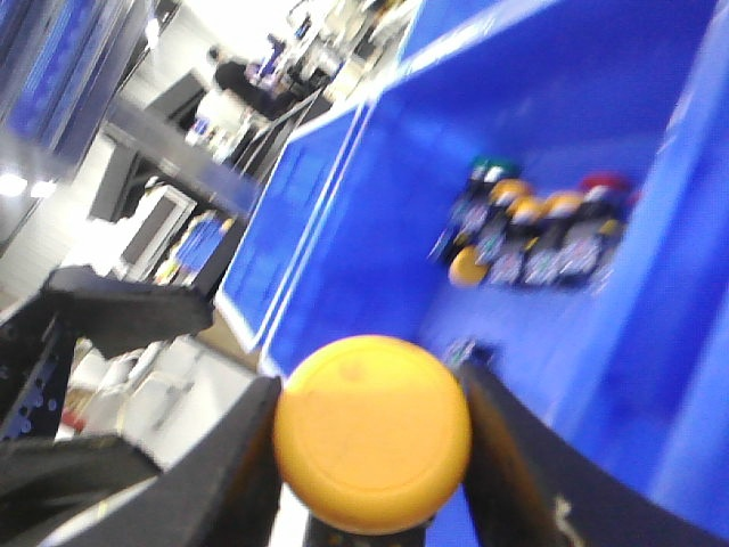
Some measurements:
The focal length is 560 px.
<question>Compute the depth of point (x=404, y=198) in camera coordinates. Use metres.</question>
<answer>About 0.621 metres from the camera.</answer>
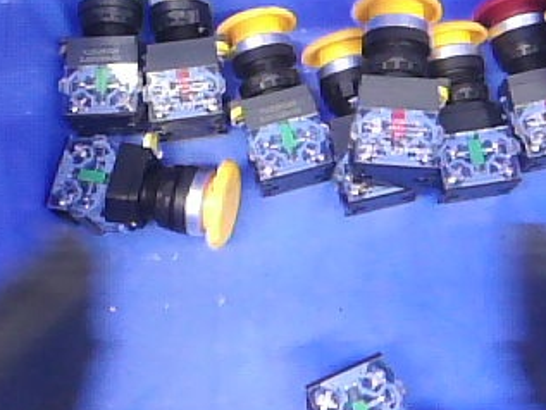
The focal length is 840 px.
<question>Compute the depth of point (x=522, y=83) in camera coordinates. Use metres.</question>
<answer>About 0.364 metres from the camera.</answer>
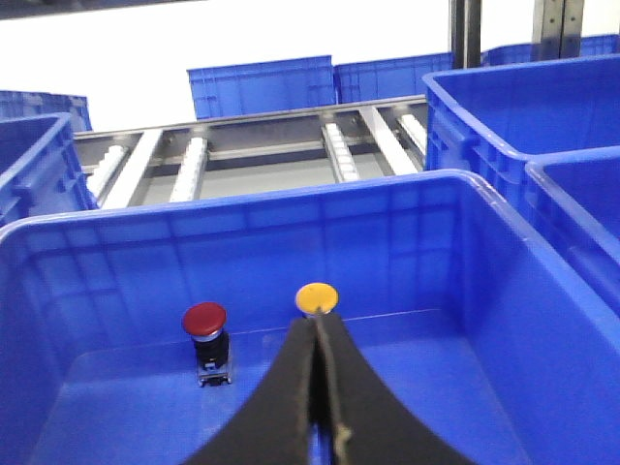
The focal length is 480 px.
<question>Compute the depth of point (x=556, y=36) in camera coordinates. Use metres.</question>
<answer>About 1.257 metres from the camera.</answer>
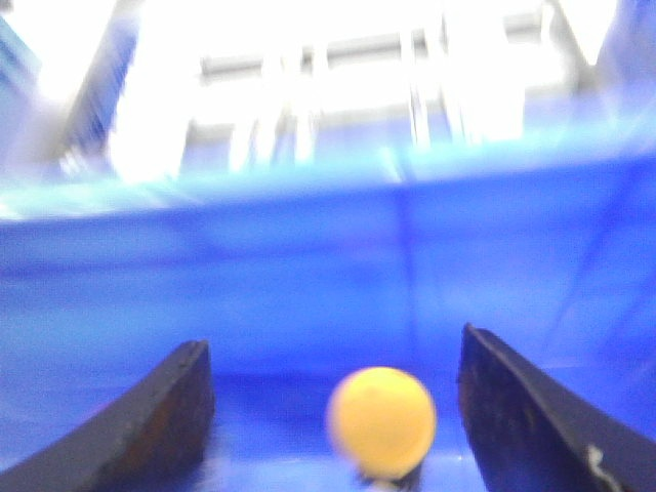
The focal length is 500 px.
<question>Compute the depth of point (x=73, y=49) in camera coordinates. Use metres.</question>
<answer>About 0.525 metres from the camera.</answer>
